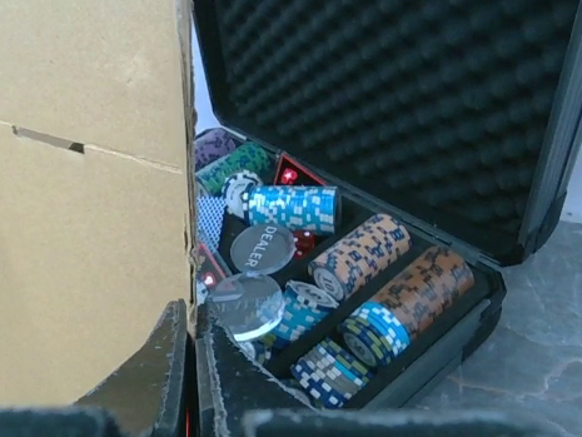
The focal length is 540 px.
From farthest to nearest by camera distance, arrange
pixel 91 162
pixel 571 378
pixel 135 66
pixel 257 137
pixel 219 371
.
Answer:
1. pixel 257 137
2. pixel 571 378
3. pixel 91 162
4. pixel 135 66
5. pixel 219 371

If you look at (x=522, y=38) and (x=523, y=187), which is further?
(x=523, y=187)

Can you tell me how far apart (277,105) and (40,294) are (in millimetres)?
338

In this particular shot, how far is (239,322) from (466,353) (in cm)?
15.5

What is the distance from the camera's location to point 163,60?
0.499 ft

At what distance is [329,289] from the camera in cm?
39.0

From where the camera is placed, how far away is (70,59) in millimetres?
180

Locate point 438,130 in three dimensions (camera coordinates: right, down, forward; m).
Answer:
(0.098, -0.059, 0.395)

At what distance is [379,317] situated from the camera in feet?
1.143

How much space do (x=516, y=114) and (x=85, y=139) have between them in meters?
0.257

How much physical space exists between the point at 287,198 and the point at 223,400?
1.169 ft

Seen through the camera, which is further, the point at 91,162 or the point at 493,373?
the point at 493,373

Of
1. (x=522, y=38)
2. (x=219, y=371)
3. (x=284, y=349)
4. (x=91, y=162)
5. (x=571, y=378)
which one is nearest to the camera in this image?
(x=219, y=371)

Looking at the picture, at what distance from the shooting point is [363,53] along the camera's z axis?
401 mm

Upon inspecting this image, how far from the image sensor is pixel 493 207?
392 millimetres

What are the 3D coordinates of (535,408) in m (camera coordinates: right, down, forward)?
(0.154, 0.122, 0.369)

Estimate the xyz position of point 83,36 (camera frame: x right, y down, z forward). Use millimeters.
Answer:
(-69, -60, 173)

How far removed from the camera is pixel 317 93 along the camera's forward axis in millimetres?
466

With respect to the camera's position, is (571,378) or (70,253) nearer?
(70,253)

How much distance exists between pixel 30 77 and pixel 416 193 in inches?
12.16

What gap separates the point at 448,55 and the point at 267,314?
0.197 meters

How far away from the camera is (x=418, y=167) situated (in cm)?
42.5

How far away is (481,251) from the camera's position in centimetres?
39.4
